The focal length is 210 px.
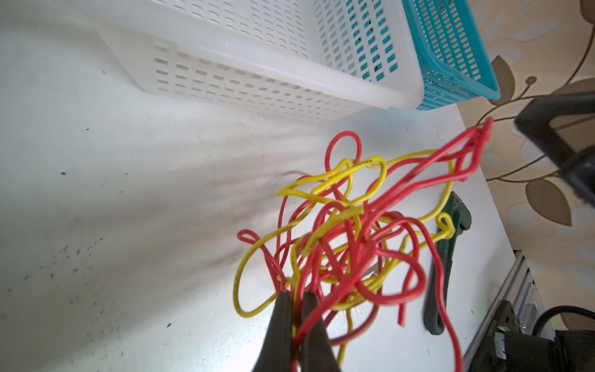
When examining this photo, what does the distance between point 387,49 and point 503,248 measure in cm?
53.5

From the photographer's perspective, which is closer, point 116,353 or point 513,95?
point 116,353

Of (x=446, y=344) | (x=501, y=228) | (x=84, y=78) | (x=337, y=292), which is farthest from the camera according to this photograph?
(x=501, y=228)

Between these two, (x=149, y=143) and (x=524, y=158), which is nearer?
(x=149, y=143)

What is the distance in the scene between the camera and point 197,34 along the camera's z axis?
89 millimetres

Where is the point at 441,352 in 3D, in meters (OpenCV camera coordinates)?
(0.195, 0.211, 0.279)

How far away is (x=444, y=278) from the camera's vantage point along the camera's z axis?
0.298 meters

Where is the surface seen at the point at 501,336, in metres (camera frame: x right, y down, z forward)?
(0.331, 0.228, 0.333)

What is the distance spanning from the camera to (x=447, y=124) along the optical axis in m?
0.473

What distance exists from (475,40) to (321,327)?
1.731 feet

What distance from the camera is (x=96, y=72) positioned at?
0.500ft

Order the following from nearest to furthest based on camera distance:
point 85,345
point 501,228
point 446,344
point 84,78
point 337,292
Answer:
point 337,292 < point 85,345 < point 84,78 < point 446,344 < point 501,228

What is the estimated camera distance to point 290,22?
10.65 inches

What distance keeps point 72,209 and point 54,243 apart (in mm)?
20

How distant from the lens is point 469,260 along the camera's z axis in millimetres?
379

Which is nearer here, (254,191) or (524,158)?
(254,191)

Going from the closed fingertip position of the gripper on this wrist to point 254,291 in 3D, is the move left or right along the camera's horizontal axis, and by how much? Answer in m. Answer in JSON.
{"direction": "left", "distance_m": 0.035}

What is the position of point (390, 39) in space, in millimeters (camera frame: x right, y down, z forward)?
(95, -140, 212)

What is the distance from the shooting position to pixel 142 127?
160 millimetres

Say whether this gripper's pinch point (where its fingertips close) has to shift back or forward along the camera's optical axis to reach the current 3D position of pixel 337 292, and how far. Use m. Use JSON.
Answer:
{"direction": "back", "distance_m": 0.020}

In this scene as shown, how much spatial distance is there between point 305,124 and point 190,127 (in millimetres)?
125

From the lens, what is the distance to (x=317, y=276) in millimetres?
87

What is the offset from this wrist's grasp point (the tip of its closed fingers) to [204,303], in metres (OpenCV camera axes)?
(-0.068, 0.031, 0.060)

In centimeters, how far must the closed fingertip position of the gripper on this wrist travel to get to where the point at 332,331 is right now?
14.1

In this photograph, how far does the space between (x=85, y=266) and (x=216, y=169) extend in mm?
100

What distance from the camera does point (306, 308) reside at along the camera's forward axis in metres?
0.080

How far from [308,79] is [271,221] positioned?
0.398 feet
